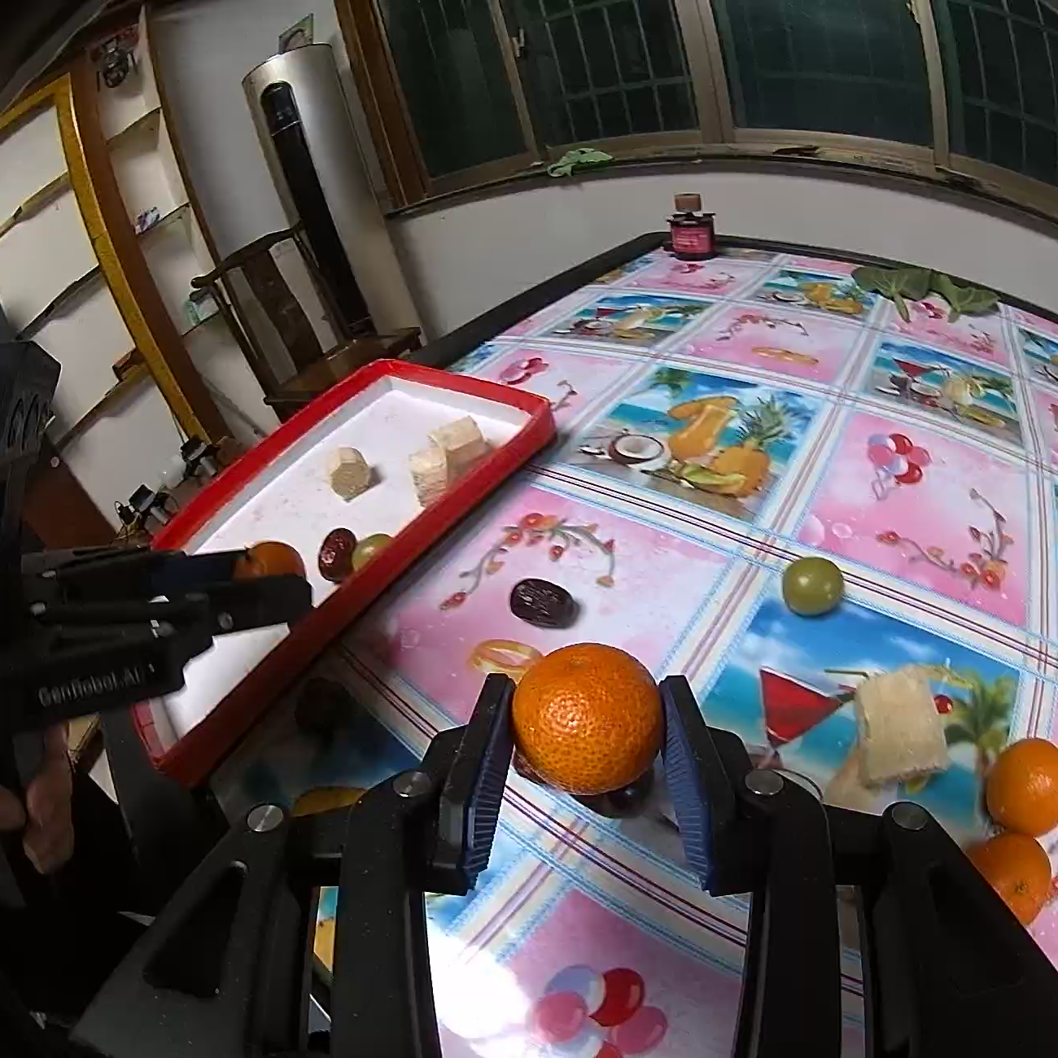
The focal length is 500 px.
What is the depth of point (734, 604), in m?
0.202
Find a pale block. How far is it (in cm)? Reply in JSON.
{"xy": [896, 725], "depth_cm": 12.9}
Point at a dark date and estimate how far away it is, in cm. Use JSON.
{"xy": [542, 603], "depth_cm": 20.4}
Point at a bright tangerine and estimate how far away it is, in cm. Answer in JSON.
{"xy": [587, 717], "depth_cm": 10.1}
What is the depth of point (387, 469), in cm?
31.1
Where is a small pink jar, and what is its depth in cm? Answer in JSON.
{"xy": [690, 233], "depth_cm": 52.0}
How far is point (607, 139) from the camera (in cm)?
117.9
